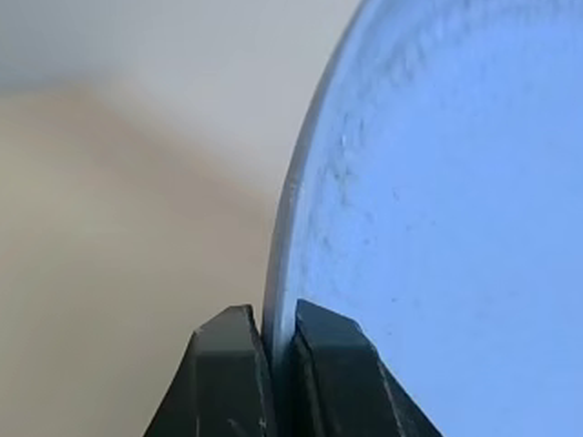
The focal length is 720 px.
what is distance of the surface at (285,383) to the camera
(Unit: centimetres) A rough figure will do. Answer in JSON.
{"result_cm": 8}
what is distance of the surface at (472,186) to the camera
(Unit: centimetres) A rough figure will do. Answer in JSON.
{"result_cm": 13}
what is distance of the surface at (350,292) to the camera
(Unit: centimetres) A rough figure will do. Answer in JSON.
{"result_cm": 11}
